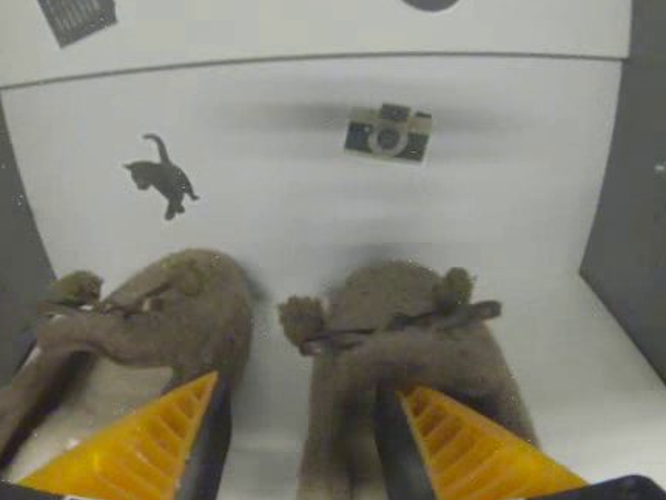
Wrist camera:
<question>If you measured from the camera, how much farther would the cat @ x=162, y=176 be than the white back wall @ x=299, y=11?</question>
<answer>Around 4.1 cm.</answer>
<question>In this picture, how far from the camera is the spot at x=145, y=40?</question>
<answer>Around 19.7 cm.</answer>
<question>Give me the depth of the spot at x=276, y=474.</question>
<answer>Around 17.9 cm.</answer>
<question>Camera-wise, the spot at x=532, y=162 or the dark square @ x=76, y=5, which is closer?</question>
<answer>The dark square @ x=76, y=5.</answer>
